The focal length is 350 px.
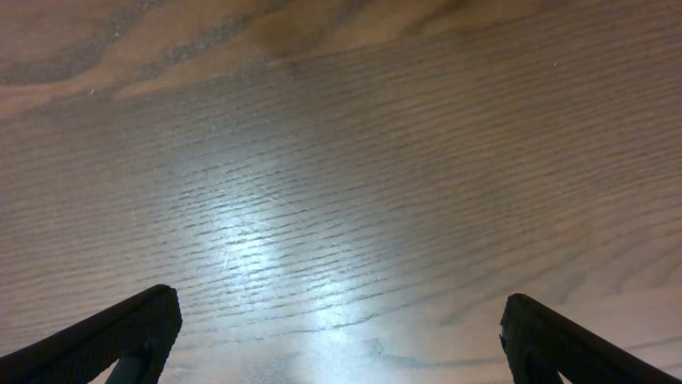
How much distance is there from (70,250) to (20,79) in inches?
3.74

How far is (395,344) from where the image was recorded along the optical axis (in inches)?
9.25

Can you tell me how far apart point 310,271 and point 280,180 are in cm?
6.1

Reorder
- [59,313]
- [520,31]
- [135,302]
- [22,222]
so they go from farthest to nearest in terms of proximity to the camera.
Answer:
[59,313] → [22,222] → [520,31] → [135,302]

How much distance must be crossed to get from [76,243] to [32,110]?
7.6 cm

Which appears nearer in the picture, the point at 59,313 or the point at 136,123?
the point at 136,123

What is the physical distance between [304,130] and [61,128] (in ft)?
0.403

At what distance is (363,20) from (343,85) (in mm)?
30

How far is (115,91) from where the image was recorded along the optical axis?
0.167m

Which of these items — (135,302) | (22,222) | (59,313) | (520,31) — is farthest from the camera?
(59,313)

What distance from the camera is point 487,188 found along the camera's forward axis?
0.634 ft

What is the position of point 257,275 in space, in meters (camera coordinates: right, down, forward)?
(-0.049, 0.052, 0.210)

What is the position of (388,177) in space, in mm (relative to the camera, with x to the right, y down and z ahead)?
(27, -7, 189)

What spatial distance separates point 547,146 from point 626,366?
0.149 m

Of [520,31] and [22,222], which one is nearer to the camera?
[520,31]

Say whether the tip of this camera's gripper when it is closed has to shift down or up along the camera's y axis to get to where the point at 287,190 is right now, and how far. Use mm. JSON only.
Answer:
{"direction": "up", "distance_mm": 35}

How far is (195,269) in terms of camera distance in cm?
20.7

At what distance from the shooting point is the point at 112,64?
0.163 metres

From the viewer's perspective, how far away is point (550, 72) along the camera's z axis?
170 millimetres

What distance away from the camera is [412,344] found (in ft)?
0.772

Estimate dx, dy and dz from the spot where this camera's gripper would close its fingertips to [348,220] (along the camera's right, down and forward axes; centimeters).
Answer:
(0.7, -1.8, 10.3)

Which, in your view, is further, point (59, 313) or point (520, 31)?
point (59, 313)

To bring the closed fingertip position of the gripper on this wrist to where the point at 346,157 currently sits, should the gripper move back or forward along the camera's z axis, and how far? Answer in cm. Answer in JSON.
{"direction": "forward", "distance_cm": 8.9}

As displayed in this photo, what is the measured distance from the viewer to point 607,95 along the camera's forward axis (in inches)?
6.90

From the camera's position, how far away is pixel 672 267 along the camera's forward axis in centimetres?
21.7

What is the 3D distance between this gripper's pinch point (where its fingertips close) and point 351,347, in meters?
0.157

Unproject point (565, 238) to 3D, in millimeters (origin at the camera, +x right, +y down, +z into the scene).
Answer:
(137, 29, 207)
